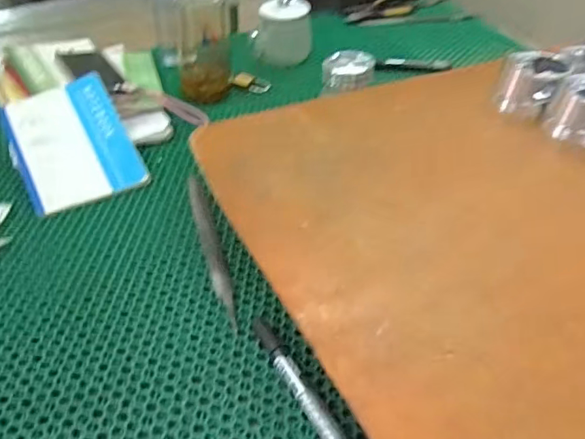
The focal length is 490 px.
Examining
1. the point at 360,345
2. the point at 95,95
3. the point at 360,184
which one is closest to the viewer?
the point at 360,345

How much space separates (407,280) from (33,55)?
0.648m

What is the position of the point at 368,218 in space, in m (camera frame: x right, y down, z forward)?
(0.066, 0.001, 0.447)

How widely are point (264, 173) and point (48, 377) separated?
27.9 centimetres

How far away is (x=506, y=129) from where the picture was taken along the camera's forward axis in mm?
581

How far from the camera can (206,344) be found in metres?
0.413

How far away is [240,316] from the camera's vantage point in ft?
1.436

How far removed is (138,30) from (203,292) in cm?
73.6

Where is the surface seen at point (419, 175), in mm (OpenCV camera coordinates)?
(121, -41, 502)

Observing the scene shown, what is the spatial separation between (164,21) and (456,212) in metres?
0.567

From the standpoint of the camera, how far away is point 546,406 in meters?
0.317

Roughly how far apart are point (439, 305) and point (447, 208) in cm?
11.4

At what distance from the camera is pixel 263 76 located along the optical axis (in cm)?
80.6

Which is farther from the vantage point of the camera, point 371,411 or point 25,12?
point 25,12

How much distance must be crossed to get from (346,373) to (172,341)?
16.7 cm

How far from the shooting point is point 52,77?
26.96 inches

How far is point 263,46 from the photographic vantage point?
80.9 cm

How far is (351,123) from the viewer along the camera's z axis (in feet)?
1.886

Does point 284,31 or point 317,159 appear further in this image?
point 284,31

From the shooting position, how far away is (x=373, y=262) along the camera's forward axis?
40.7 cm

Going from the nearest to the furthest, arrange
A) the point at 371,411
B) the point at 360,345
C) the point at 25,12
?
the point at 371,411 < the point at 360,345 < the point at 25,12

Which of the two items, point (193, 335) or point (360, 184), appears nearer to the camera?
point (193, 335)

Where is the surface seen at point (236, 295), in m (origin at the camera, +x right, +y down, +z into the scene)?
(-0.055, 0.073, 0.456)
